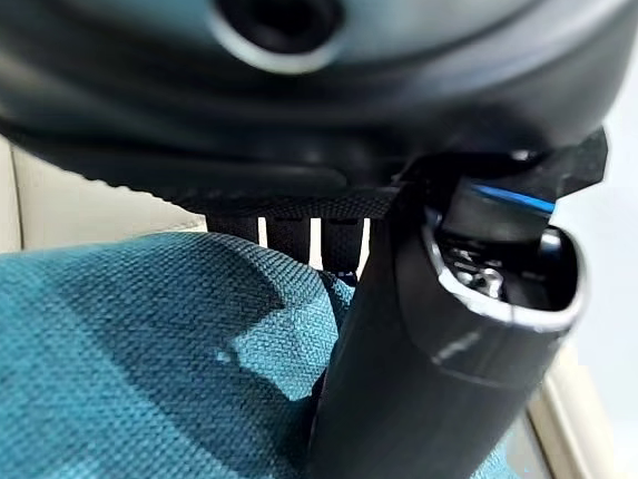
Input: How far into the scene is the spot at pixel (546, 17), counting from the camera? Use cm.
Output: I'd estimate 4.1 centimeters.
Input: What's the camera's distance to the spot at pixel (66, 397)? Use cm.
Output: That's 7.9 centimeters.
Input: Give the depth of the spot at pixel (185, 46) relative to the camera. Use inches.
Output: The camera is 1.8 inches from the spot at pixel (185, 46).
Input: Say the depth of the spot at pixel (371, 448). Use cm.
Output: 7.0 centimeters or so.
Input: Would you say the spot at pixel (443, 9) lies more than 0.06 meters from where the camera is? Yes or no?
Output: no
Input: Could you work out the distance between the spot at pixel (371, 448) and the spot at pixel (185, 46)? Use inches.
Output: Estimated: 3.1 inches.
